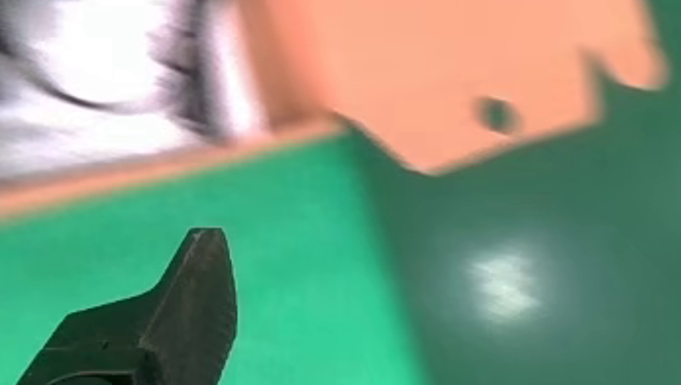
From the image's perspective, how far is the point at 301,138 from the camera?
1.624 feet

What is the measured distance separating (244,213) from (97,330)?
0.377 metres

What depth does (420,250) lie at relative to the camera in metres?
0.546

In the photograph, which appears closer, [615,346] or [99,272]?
[99,272]

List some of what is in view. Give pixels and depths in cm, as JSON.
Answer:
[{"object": "box", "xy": [118, 171], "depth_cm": 45.9}]

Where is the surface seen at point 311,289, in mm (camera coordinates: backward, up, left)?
(-505, -57, 16)

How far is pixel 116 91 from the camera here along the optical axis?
468 millimetres

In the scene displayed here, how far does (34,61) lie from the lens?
451 mm

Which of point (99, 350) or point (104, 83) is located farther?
point (104, 83)

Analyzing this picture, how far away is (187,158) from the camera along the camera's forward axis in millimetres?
479

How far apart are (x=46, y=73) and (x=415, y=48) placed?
20.2 centimetres

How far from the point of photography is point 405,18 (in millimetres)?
510

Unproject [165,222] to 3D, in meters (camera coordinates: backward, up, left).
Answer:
(-0.475, -0.016, 0.092)

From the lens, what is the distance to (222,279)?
0.144 meters

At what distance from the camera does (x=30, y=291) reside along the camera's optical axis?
0.437m

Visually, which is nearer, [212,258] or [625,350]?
[212,258]

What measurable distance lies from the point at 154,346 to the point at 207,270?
0.023 metres

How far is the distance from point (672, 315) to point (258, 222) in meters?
0.344
